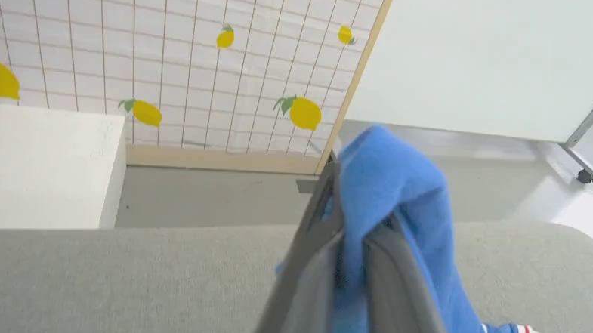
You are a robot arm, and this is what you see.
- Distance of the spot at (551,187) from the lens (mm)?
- The spot at (551,187) sits about 1370 mm away.
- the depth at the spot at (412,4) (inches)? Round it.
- I'd say 37 in.
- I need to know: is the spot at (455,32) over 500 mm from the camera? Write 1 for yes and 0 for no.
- 1
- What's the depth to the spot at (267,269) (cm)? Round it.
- Close to 36 cm.
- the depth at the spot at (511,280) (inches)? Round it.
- About 17 in from the camera.
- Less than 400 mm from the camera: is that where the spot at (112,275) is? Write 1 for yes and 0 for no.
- 1
